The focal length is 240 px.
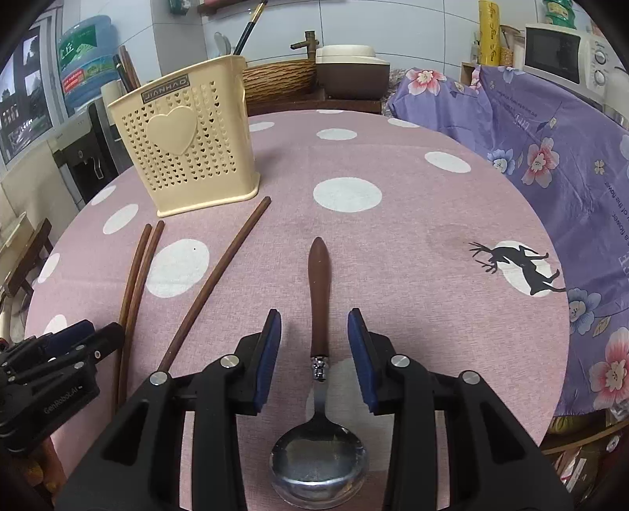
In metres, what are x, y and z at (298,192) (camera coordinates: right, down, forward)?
(-0.018, -0.069, 0.258)

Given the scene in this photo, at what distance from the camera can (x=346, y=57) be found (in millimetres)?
521

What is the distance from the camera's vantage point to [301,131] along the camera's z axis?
1.358ft

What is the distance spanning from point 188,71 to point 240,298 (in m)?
0.201

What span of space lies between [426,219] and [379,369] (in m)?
0.177

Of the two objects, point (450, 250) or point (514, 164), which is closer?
point (450, 250)

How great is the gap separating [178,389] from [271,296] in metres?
0.105

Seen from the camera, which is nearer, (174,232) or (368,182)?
(174,232)

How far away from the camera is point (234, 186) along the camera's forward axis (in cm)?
24.6

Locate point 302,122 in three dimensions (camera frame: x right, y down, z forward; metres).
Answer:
(-0.026, -0.280, 0.457)

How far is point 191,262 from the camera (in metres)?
0.196

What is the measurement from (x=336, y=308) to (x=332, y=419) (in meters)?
0.072

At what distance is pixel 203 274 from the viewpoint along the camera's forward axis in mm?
185

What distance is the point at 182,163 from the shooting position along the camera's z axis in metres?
0.213

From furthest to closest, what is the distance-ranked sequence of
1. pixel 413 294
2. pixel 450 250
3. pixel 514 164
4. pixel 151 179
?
pixel 514 164 > pixel 151 179 > pixel 450 250 > pixel 413 294

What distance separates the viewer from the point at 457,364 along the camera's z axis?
117 millimetres

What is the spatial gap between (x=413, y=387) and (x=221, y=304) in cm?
14.2

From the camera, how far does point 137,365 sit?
0.128 m

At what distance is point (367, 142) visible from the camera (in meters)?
0.355

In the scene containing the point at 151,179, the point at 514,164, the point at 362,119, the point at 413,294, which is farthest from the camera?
the point at 514,164

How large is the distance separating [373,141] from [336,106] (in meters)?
0.416

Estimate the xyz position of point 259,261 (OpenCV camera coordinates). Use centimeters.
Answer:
(-4.4, 0.5, 19.2)
